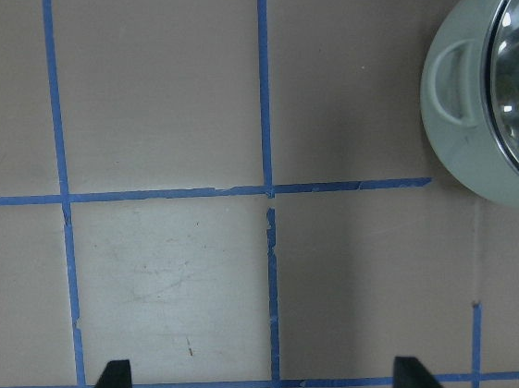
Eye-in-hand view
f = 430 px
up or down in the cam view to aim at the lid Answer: up
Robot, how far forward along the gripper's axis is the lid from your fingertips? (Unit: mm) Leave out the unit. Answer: 212
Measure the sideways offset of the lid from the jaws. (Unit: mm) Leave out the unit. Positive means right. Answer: +220
